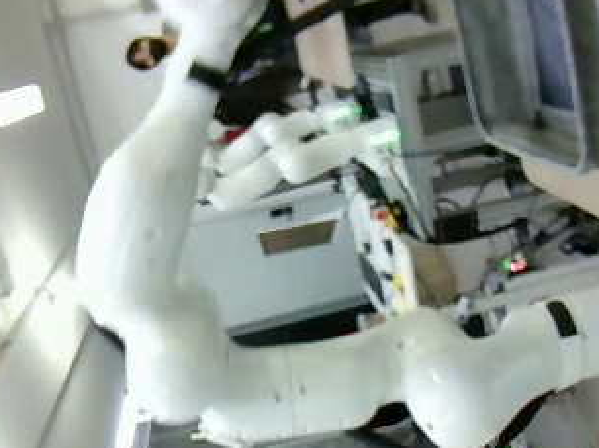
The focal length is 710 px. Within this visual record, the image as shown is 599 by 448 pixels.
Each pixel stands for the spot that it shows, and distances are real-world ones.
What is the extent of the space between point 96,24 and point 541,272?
457.7cm

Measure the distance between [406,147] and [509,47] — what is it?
4.306ft

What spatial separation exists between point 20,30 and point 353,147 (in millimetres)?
3451

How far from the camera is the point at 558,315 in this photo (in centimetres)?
83.4

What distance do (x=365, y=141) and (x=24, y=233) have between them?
92.01 inches

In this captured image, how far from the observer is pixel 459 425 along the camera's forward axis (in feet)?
2.497

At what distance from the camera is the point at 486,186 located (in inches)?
93.03

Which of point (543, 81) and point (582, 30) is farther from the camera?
point (543, 81)

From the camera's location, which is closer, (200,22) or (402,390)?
(200,22)

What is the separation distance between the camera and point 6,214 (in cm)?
361.0

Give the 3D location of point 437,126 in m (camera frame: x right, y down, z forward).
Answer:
(0.423, -0.304, 2.163)

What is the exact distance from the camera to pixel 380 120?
2.255 meters

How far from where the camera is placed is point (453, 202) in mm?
2354

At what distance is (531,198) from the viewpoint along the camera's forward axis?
7.787 feet

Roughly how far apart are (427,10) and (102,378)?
9.552 feet

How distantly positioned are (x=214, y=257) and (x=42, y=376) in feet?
6.817

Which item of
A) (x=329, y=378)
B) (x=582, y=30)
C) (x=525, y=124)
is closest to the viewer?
(x=582, y=30)

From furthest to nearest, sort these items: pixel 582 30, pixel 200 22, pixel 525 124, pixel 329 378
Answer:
1. pixel 525 124
2. pixel 329 378
3. pixel 200 22
4. pixel 582 30

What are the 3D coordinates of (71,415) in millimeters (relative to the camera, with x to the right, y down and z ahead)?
(-1224, 1019, 3612)

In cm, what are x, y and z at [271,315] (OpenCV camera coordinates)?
(-21.4, 69.8, 541.4)

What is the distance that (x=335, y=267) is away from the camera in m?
5.348

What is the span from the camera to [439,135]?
216.4 centimetres

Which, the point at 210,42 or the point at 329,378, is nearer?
the point at 210,42
